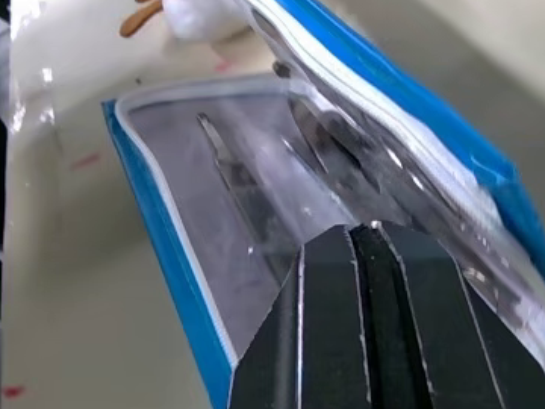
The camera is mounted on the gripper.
1. Can you tell if the surface at 250,382 is closer to the camera than the surface at 347,141?
Yes.
2. Guess how far the surface at 41,20 is from the lens.
40.5 cm.
3. i need the depth for the surface at 451,32
24.4 cm.
4. Estimate how far the surface at 41,20 lies from the surface at 303,182 in the physical scene.
28.5 cm.
5. What's the straight distance from the surface at 97,87 over to the surface at 250,264?
18.3 cm.
6. What is the Euclidean distance between the surface at 347,141 and the surface at 250,382?
15.1 cm.
